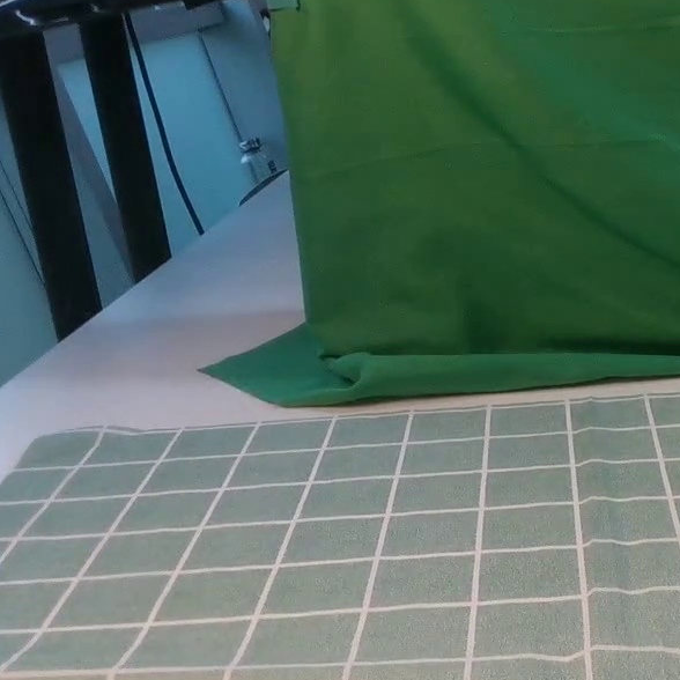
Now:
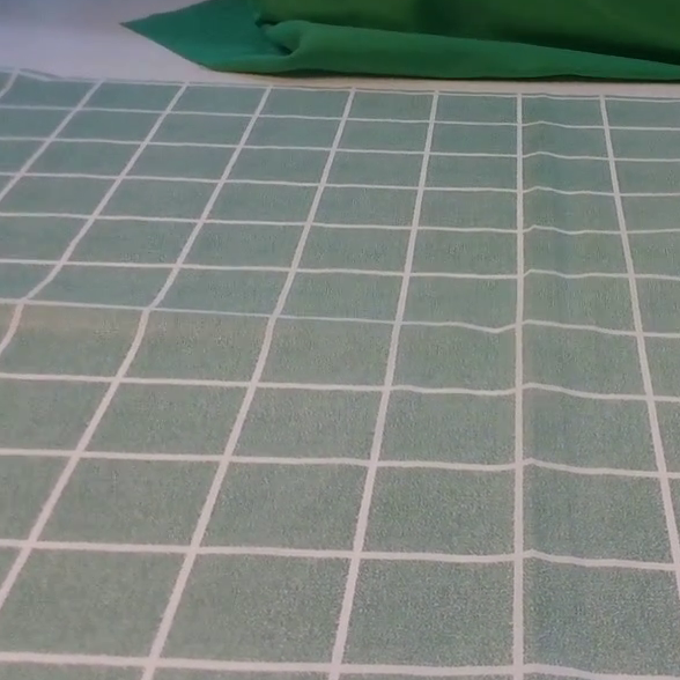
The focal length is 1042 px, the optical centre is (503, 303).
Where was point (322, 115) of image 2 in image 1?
[384, 441]
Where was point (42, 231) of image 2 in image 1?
[130, 592]
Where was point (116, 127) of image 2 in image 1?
[196, 476]
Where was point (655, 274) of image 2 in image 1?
out of view
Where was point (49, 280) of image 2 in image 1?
[137, 644]
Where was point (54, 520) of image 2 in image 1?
out of view
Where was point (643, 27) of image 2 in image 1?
[676, 326]
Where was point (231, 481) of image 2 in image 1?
out of view
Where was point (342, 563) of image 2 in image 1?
out of view
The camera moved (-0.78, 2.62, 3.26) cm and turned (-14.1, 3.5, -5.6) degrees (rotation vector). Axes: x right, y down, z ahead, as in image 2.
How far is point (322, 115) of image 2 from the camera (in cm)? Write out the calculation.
In image 1: (384, 441)
Lens distortion: small
Corrected for the turn = (384, 441) rotated by (14.1, -3.5, 5.6) degrees = (318, 168)
Disparity in y = 168 - 115 = 53 px
Pixels from centre = 168 - 303 = -135 px
Depth = (focal length * move down - pixels from centre * move ahead) / disparity = (1042 * 2.62 - (-135) * 3.26) / 53 = (2730.04 - (-440.1)) / 53 = 3170.14 / 53 = 59.8 cm
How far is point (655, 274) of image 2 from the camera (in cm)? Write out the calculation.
In image 1: out of view, so can't triangulate
Depth by eye ≈ 45.7 cm
